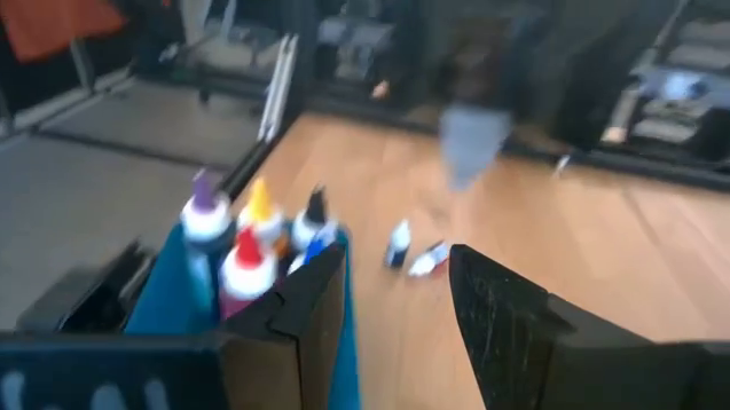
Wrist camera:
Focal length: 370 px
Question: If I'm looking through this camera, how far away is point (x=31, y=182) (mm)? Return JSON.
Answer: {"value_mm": 1601}

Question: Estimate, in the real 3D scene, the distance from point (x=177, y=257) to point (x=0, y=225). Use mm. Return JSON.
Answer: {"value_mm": 1712}

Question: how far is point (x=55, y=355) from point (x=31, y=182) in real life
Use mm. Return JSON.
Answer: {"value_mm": 2135}

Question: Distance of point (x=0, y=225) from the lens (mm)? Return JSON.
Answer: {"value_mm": 1394}

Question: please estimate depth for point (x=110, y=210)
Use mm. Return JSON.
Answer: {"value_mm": 1540}

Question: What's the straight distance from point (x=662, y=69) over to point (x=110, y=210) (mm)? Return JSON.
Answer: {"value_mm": 1839}

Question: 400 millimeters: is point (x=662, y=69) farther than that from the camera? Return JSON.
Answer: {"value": false}

